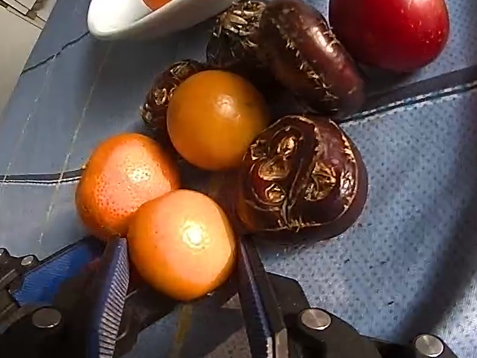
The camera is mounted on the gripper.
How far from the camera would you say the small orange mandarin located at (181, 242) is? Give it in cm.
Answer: 11.2 cm
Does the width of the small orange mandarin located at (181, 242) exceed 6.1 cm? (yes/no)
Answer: no
